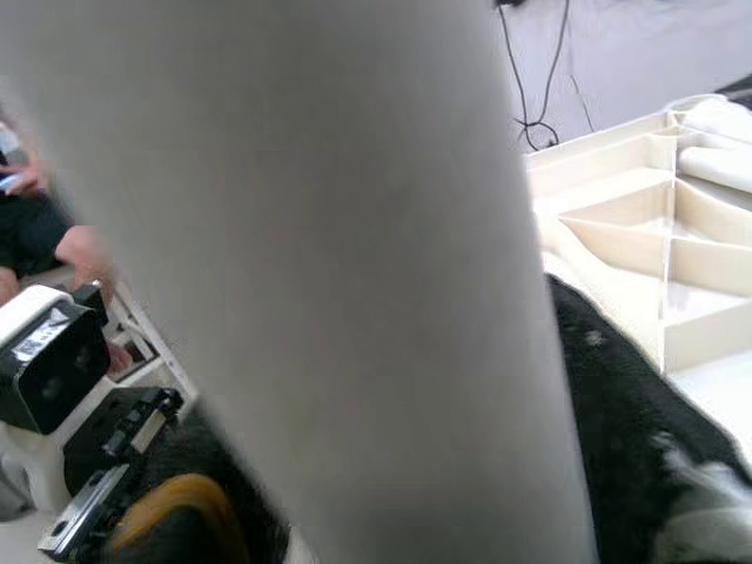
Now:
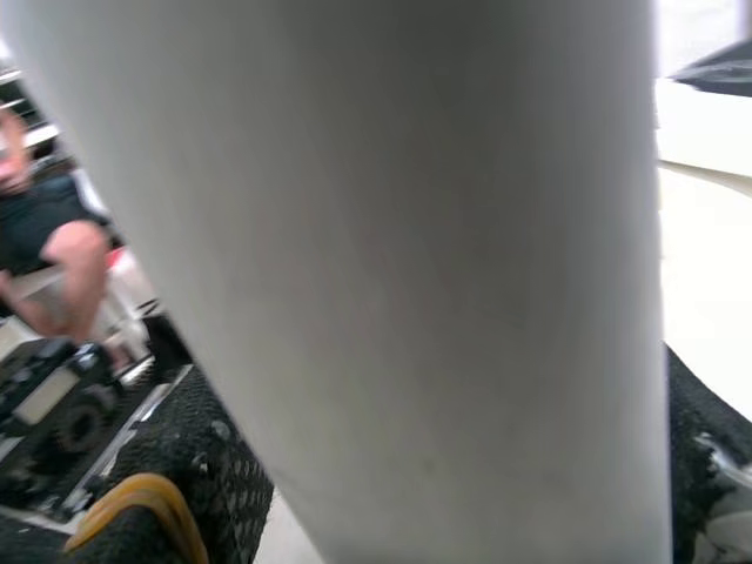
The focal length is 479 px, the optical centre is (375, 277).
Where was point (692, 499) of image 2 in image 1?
on the gripper
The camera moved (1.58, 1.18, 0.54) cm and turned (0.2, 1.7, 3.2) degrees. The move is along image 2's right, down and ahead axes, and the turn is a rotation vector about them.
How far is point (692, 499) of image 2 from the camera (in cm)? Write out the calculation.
Match in image 1: it moves with the camera, so can't triangulate
Depth by eye: about 6.0 cm
